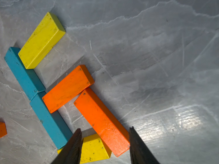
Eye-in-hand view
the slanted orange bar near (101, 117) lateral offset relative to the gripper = Left 0.006 meters.
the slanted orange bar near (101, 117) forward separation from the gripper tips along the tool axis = 0.032 meters.
